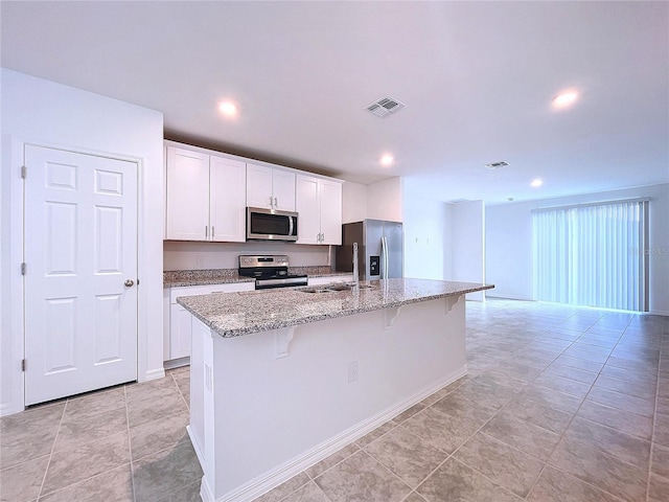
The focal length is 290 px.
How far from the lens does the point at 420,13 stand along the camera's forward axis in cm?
155

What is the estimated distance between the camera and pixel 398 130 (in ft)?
10.0

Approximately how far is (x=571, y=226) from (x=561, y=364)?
473cm

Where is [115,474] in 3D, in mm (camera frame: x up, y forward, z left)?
(-1173, 1506, 1151)

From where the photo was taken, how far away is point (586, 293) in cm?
618

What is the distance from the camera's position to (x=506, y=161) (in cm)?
407

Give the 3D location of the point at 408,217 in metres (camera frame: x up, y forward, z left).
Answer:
(0.74, 6.23, -1.60)

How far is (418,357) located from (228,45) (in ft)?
8.49

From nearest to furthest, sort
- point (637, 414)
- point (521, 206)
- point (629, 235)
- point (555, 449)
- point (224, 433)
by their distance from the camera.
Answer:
point (224, 433) < point (555, 449) < point (637, 414) < point (629, 235) < point (521, 206)

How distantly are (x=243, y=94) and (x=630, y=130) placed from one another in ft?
12.8

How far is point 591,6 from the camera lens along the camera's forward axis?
4.92 feet

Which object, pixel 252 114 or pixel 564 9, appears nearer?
pixel 564 9

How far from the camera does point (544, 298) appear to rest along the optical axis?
681cm

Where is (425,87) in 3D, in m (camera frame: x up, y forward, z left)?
(1.28, 2.25, -0.72)

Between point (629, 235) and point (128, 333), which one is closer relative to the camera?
point (128, 333)

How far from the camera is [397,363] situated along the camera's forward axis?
213 centimetres

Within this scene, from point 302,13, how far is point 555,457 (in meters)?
2.87

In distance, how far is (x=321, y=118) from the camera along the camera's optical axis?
2791 mm

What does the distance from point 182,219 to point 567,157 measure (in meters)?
4.91

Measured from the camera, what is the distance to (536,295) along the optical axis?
273 inches

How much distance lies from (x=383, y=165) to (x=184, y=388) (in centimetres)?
366

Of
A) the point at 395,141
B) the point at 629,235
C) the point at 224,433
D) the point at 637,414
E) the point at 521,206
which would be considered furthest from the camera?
the point at 521,206

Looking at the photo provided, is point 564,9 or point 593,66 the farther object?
point 593,66
